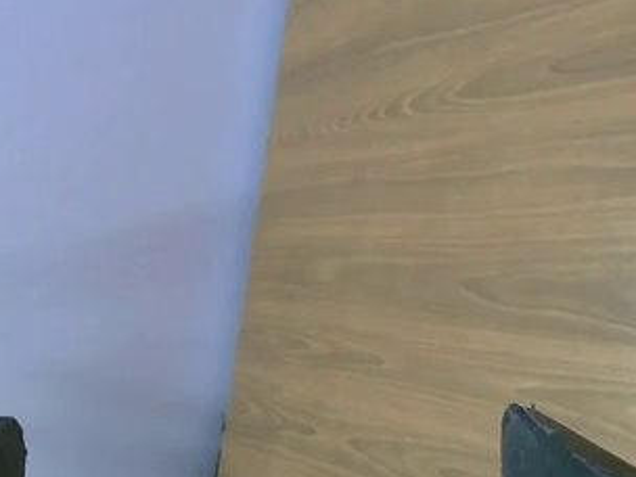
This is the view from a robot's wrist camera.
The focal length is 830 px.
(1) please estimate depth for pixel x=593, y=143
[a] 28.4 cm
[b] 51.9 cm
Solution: [b]
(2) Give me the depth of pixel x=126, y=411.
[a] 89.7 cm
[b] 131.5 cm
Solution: [a]
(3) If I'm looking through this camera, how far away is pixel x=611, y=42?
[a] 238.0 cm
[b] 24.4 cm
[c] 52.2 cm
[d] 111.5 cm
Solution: [c]
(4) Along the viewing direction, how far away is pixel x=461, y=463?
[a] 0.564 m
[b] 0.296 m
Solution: [a]
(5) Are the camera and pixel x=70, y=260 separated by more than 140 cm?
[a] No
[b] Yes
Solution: [a]
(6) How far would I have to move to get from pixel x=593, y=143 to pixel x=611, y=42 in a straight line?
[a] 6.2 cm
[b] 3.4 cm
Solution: [a]
